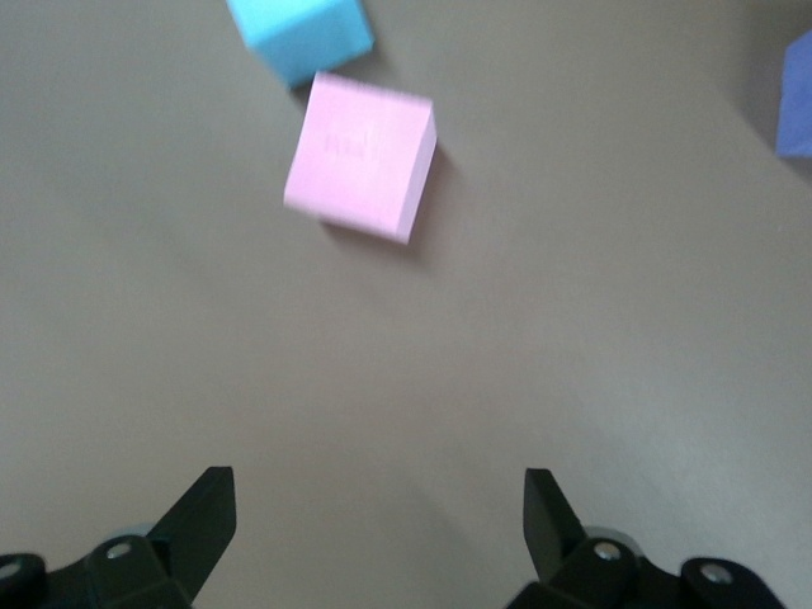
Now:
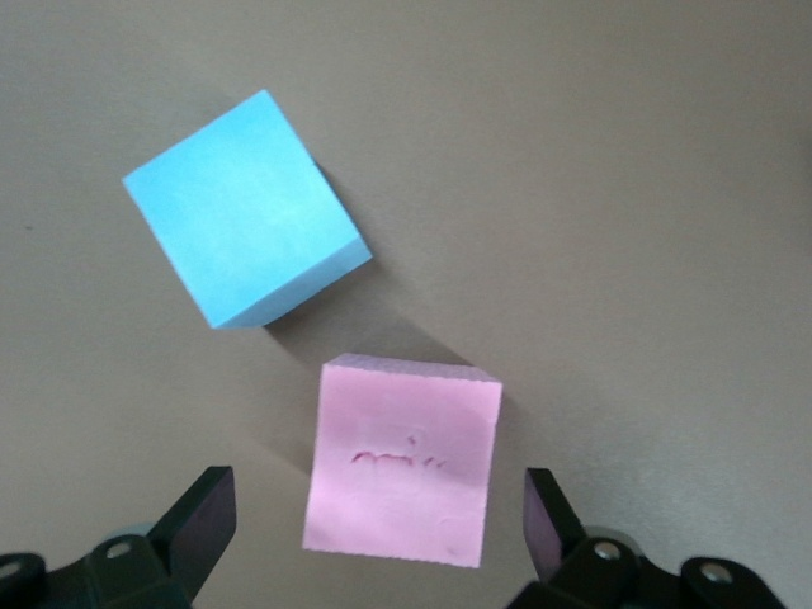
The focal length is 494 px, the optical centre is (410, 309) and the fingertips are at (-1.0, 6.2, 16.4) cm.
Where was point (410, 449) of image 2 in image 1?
[363, 139]
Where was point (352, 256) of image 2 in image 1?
[352, 25]
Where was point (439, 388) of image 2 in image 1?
[389, 106]
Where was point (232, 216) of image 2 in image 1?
out of view
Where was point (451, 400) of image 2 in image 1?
[395, 114]
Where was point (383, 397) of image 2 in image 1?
[350, 106]
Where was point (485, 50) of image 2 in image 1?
out of view
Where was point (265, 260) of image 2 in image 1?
out of view
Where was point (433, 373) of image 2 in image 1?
[386, 95]
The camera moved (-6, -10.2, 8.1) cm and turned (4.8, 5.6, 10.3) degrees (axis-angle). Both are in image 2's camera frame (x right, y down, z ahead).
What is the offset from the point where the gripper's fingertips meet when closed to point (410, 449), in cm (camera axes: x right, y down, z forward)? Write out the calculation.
Same point in image 1: (363, 139)
Lens distortion: small
Corrected for the turn = (363, 139) rotated by (-4.8, -5.6, -10.3) degrees = (290, 197)
Disparity in y = 197 - 449 = -252 px
Pixels from centre = 197 - 309 = -112 px
Depth = (focal length * move down - pixels from centre * move ahead) / disparity = (494 * (-10.2) - (-112) * 8.1) / (-252) = (-5038.8 - (-907.2)) / (-252) = -4131.6 / (-252) = 16.4 cm
Right of the camera = (x - centre x) * depth / focal length = (410 - 410) * 16.4 / 494 = 0.0 cm
Down from the camera = (y - centre y) * depth / focal length = (449 - 309) * 16.4 / 494 = 4.6 cm
Offset = (right, down, depth) - fingertips = (0.0, 4.6, 16.4) - (-1.0, 6.2, 16.4) = (1.0, -1.6, 0.0) cm
Would the fingertips close on that exact spot? maybe
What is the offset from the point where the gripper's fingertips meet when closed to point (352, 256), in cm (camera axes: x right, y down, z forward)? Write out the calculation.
Same point in image 1: (352, 25)
Lens distortion: small
Corrected for the turn = (352, 25) rotated by (-4.8, -5.6, -10.3) degrees = (261, 91)
Disparity in y = 91 - 256 = -165 px
Pixels from centre = 91 - 309 = -218 px
Depth = (focal length * move down - pixels from centre * move ahead) / disparity = (494 * (-10.2) - (-218) * 8.1) / (-165) = (-5038.8 - (-1765.8)) / (-165) = -3273 / (-165) = 19.8 cm
Right of the camera = (x - centre x) * depth / focal length = (352 - 410) * 19.8 / 494 = -2.3 cm
Down from the camera = (y - centre y) * depth / focal length = (256 - 309) * 19.8 / 494 = -2.1 cm
Offset = (right, down, depth) - fingertips = (-2.3, -2.1, 19.8) - (-1.0, 6.2, 16.4) = (-1.3, -8.3, 3.4) cm
Would the fingertips close on that exact spot? no
